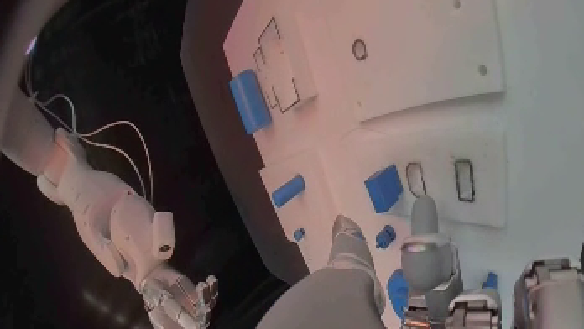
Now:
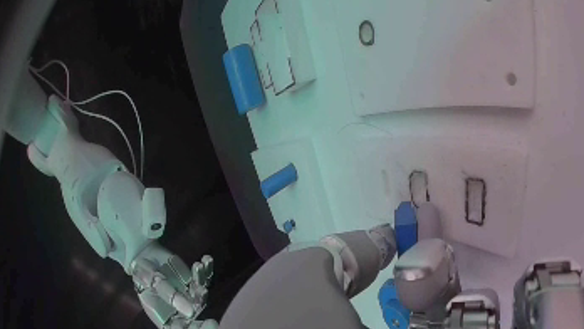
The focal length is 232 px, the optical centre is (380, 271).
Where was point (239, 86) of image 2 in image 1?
[246, 108]
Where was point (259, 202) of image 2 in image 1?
[268, 215]
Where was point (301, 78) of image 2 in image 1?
[304, 95]
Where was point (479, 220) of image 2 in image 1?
[470, 198]
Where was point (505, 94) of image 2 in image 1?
[480, 84]
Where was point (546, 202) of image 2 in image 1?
[526, 171]
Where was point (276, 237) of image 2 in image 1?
[286, 248]
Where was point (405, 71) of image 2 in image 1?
[395, 78]
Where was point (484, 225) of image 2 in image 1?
[474, 201]
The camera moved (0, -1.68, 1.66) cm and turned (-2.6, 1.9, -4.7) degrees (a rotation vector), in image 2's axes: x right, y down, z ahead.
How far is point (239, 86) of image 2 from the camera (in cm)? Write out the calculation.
In image 1: (246, 108)
Lens distortion: too large to triangulate
Depth by eye ≈ 17.9 cm
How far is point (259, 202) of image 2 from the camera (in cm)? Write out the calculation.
In image 1: (268, 215)
Lens distortion: too large to triangulate
Depth by eye ≈ 35.2 cm
